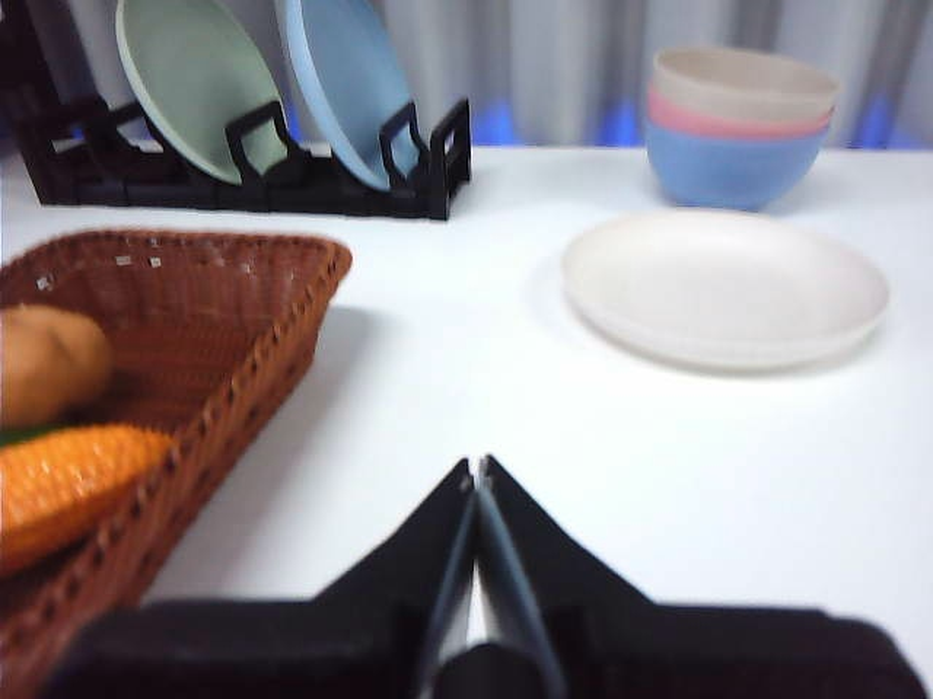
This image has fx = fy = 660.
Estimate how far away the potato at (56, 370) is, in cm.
32.7
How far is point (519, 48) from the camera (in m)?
0.74
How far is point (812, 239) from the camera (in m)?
0.48
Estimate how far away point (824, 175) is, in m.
0.67
